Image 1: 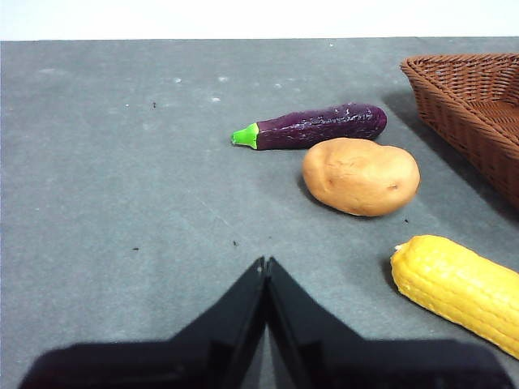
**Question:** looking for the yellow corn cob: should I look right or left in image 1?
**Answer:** right

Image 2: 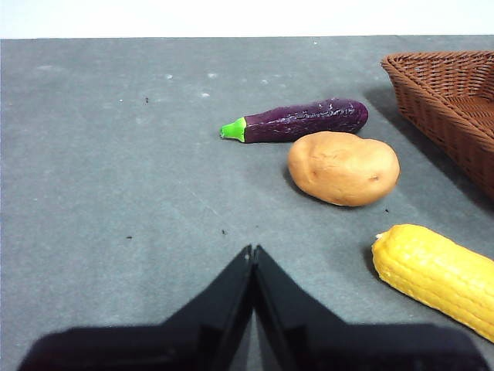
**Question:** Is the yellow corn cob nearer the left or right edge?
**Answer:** right

